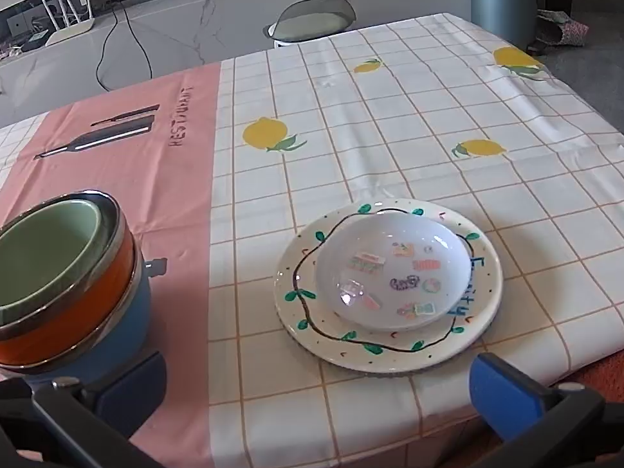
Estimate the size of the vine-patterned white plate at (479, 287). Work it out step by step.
Physical size: about 14.3 cm
Edge pixels: (275, 298), (502, 276)
Size in pixels = sqrt((502 - 275)^2 + (298 - 276)^2) = 228 px
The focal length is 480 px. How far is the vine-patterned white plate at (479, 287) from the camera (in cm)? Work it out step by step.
Depth = focal length * physical size / size in pixels = 480 * 14.3 / 228 = 30.1 cm
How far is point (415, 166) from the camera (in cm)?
41.3
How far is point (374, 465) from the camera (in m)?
0.244
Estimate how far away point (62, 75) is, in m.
1.525
